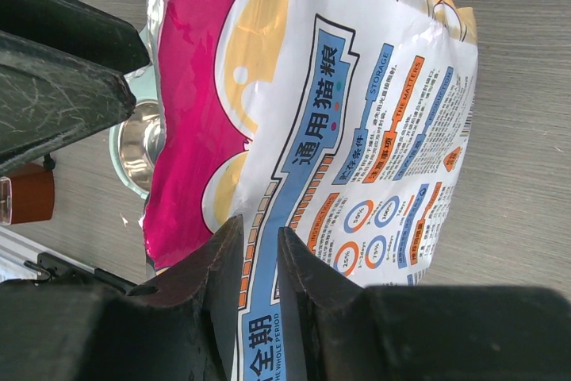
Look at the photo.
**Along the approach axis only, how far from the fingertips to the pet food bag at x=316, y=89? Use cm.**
3.3 centimeters

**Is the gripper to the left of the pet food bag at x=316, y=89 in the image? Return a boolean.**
true

